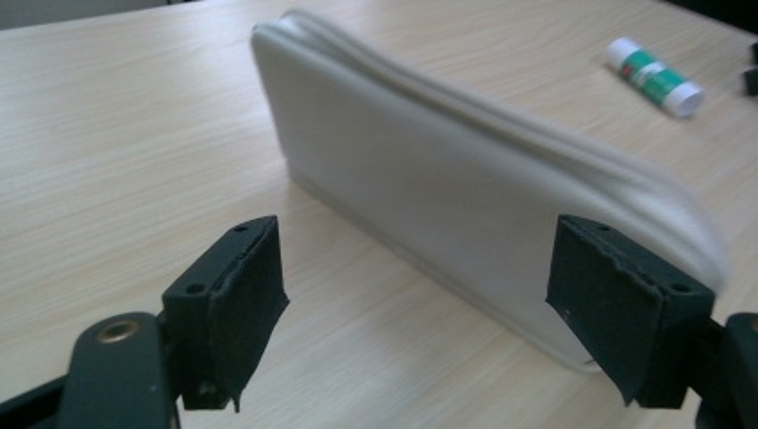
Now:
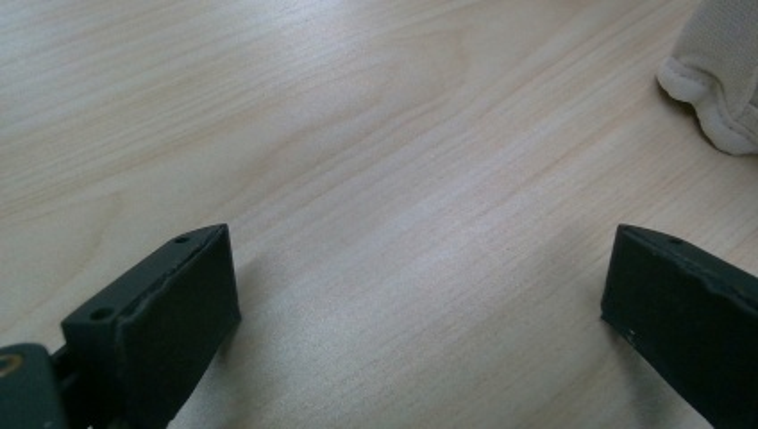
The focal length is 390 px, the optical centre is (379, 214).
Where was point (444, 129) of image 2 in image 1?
[315, 281]
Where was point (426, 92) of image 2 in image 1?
[308, 255]
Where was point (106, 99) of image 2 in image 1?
[100, 252]
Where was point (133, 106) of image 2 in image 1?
[117, 258]
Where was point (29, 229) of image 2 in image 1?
[34, 343]
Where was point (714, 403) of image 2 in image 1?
on the gripper
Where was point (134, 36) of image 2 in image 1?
[126, 208]
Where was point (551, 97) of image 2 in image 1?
[386, 261]
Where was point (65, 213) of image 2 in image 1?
[60, 332]
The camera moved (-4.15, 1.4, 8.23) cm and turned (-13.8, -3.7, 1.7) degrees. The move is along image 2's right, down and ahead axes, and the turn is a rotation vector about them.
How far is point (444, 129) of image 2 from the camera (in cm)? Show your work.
In image 1: (315, 281)
Lens distortion: small
Corrected for the turn = (315, 281) rotated by (13.8, 3.7, -1.7) degrees = (342, 188)
Parallax in x = 342 - 444 = -102 px
Pixels from centre = 342 - 379 = -37 px
Depth = (focal length * move right - pixels from centre * move ahead) / parallax = (390 * (-4.15) - (-37) * 8.23) / (-102) = (-1618.5 - (-304.51)) / (-102) = -1313.99 / (-102) = 12.9 cm
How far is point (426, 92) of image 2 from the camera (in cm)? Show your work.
In image 1: (308, 255)
Lens distortion: small
Corrected for the turn = (308, 255) rotated by (13.8, 3.7, -1.7) degrees = (334, 162)
Parallax in x = 334 - 426 = -92 px
Pixels from centre = 334 - 379 = -45 px
Depth = (focal length * move right - pixels from centre * move ahead) / parallax = (390 * (-4.15) - (-45) * 8.23) / (-92) = (-1618.5 - (-370.35)) / (-92) = -1248.15 / (-92) = 13.6 cm
